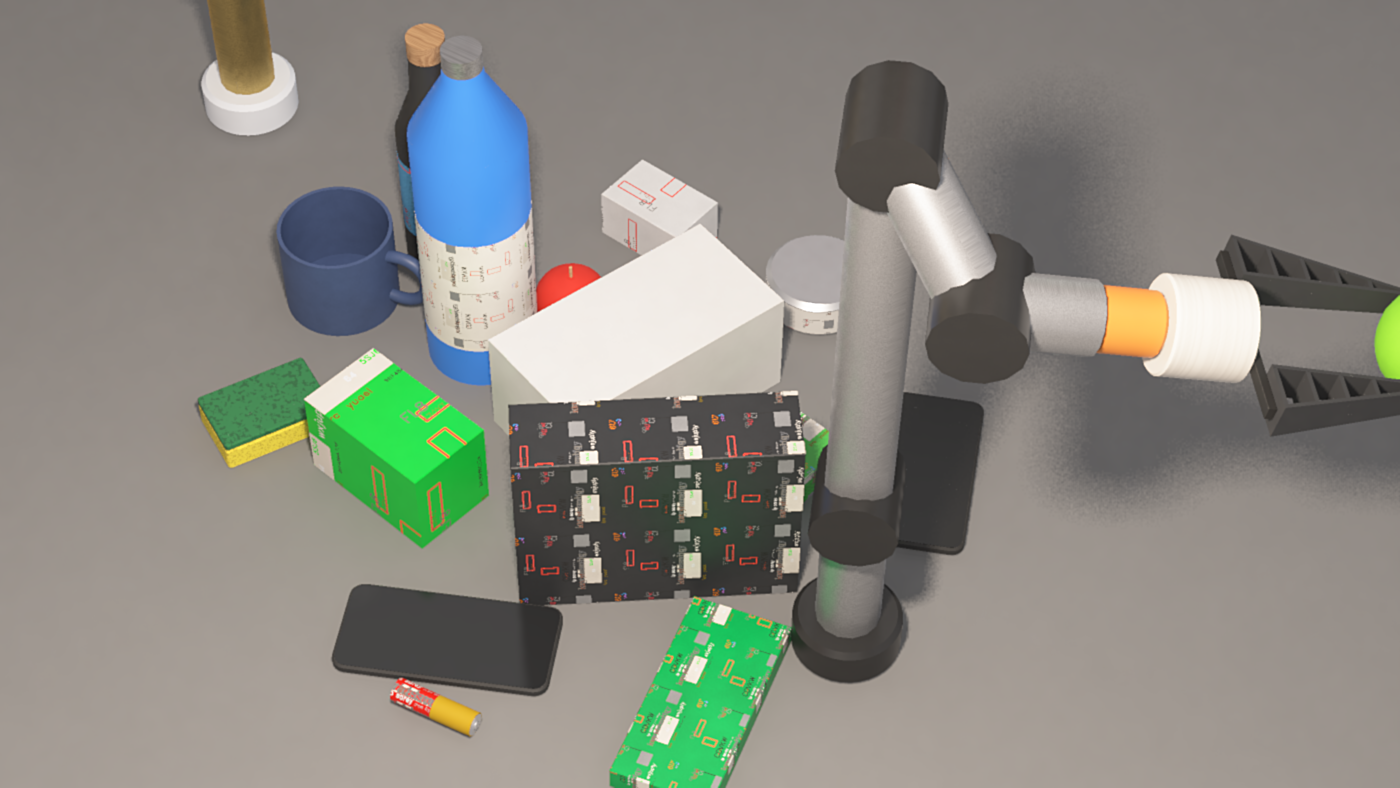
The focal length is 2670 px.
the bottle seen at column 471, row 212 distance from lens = 1.95 metres.
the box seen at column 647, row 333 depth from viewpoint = 2.01 metres.
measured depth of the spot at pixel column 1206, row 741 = 1.88 metres.
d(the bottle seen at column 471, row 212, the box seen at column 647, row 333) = 0.16 metres.
